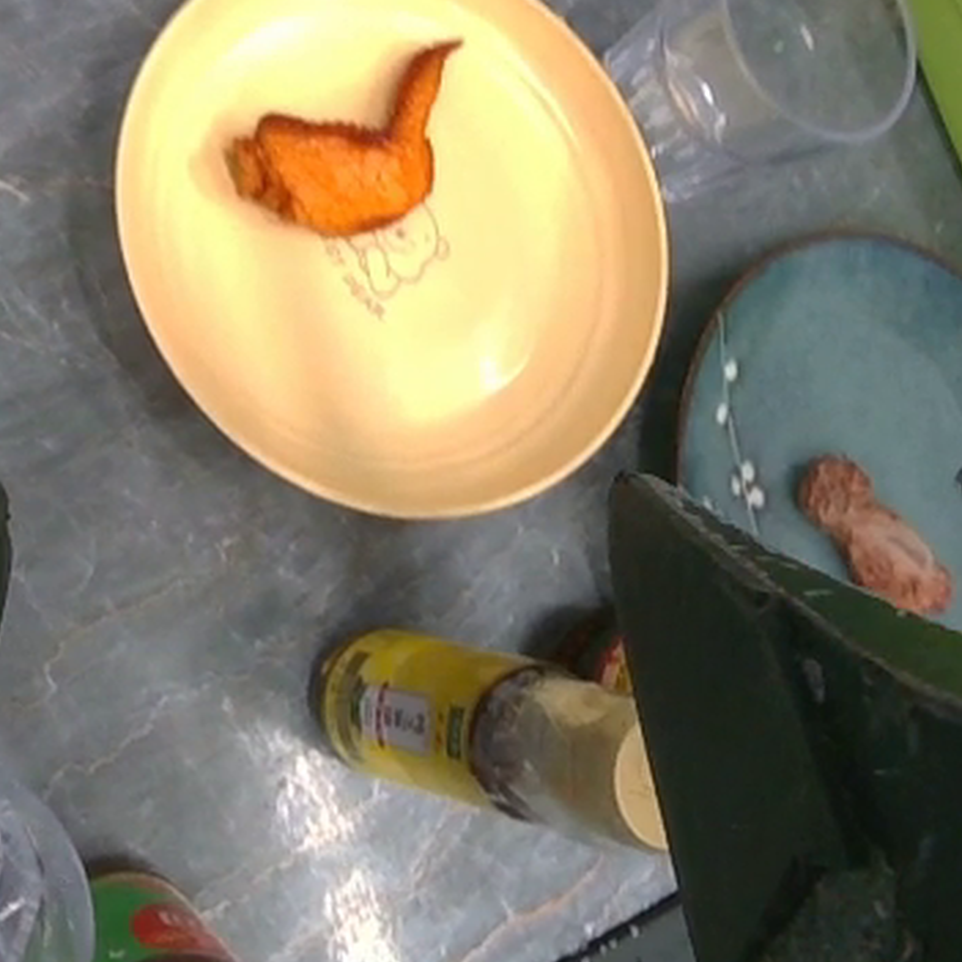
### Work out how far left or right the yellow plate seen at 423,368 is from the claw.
For the yellow plate: 39 mm right.

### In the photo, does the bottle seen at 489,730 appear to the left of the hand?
no

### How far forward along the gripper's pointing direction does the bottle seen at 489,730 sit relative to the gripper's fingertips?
The bottle seen at 489,730: 14 mm.

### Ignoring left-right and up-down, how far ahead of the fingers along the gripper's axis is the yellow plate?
159 mm along the approach axis.

